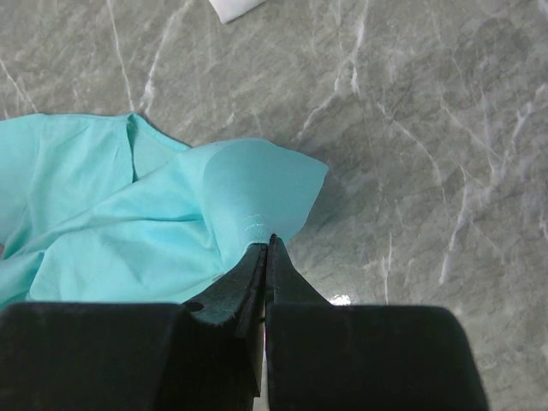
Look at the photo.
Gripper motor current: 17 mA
<question>Say the depth of point column 153, row 95.</question>
<answer>35.7 cm, roughly.</answer>
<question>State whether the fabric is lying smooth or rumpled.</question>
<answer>Rumpled, with loose folds.</answer>
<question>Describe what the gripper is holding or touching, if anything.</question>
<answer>The gripper's tips are at the edge of a turquoise cloth and appear to be pinching it.</answer>
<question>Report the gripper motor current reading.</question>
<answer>The gripper motor current is 17 mA.</answer>
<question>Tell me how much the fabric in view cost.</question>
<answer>Can't tell from the photo.</answer>
